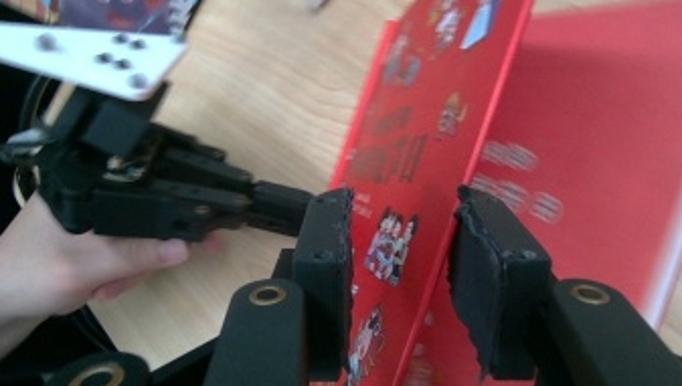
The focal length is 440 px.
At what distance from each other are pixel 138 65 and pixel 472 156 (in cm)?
15.6

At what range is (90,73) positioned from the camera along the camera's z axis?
0.185 metres

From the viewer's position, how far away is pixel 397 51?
0.239 m

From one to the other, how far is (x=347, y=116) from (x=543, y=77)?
121 millimetres

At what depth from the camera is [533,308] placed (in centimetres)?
7.1

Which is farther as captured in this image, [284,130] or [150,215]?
[284,130]

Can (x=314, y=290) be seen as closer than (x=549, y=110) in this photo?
Yes

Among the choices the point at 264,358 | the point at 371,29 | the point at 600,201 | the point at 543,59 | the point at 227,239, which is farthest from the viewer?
the point at 227,239

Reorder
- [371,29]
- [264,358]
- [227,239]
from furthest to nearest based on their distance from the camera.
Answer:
[227,239], [371,29], [264,358]

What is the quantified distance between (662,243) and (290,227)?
18.0 cm

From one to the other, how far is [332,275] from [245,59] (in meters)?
0.293

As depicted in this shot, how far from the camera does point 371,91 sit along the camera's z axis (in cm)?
26.2

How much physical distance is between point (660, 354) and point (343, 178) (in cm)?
20.5

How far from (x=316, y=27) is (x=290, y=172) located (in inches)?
4.05

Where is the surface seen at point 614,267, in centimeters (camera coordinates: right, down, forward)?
(10.9, 3.0, 16.8)

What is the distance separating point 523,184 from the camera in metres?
0.192

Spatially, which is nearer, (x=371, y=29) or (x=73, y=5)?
(x=371, y=29)

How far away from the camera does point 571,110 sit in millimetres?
186

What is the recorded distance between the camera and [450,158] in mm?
111

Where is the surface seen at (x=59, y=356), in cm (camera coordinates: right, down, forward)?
(-32.5, 19.0, 52.3)

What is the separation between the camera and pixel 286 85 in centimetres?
30.9

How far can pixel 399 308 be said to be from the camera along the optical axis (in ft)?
0.354

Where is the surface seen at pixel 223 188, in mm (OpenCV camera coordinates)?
(-67, -2, 256)
